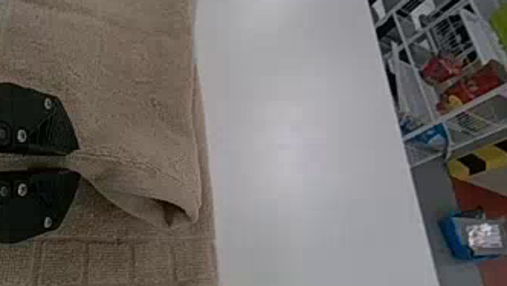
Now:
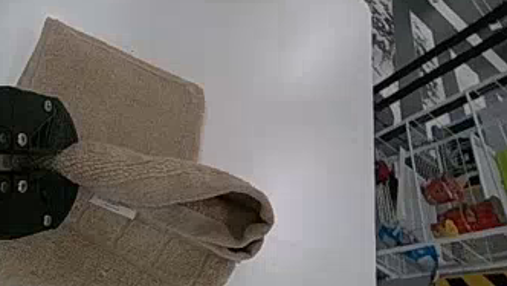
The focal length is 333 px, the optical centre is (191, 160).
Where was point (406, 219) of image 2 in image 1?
[411, 111]
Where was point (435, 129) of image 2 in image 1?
[423, 17]
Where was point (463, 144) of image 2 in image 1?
[455, 24]
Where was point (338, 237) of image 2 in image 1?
[352, 85]
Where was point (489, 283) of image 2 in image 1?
[500, 151]
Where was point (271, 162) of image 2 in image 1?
[273, 27]
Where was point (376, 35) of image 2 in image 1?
out of view
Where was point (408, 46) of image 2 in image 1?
out of view
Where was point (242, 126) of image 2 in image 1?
out of view
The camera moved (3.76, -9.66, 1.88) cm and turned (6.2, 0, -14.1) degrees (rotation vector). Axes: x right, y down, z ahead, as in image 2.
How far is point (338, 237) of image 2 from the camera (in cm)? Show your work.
In image 1: (352, 85)
Lens distortion: small
Without the rotation = (352, 85) rotated by (-6.2, 0, 14.1) degrees = (359, 162)
Disparity in y = 162 − 237 = -75 px
Pixels from centre = 162 − 160 = 2 px
Depth = (focal length × move down − pixels from centre × move ahead) / disparity = (333 × (-9.66) − 2 × 1.88) / (-75) = (-3216.78 − 3.76) / (-75) = -3220.54 / (-75) = 42.9 cm
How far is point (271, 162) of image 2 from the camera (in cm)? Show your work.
In image 1: (273, 27)
Lens distortion: small
Without the rotation = (273, 27) rotated by (-6.2, 0, 14.1) degrees = (295, 90)
Disparity in y = 90 − 162 = -72 px
Pixels from centre = 90 − 160 = -70 px
Depth = (focal length × move down − pixels from centre × move ahead) / disparity = (333 × (-9.66) − (-70) × 1.88) / (-72) = (-3216.78 − (-131.6)) / (-72) = -3085.18 / (-72) = 42.8 cm
